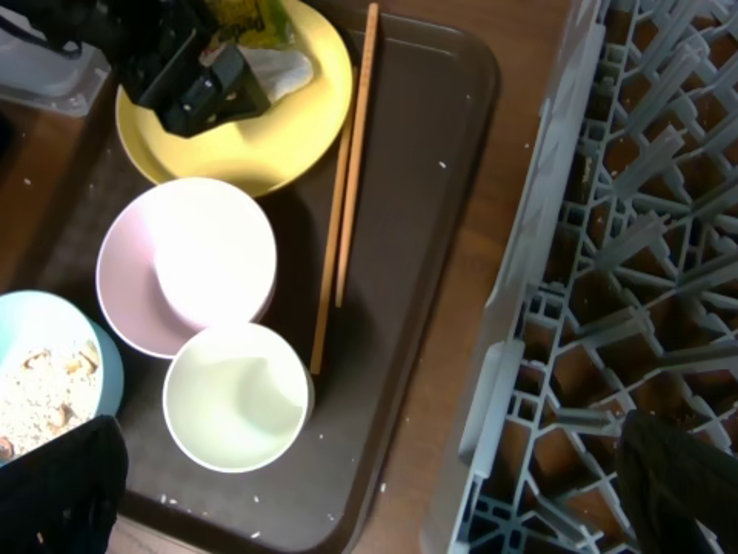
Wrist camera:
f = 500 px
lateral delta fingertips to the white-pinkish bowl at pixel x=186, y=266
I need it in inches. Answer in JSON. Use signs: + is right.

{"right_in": -5.0}

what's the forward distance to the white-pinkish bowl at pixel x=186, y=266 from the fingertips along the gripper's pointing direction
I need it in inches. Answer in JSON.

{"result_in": 10.0}

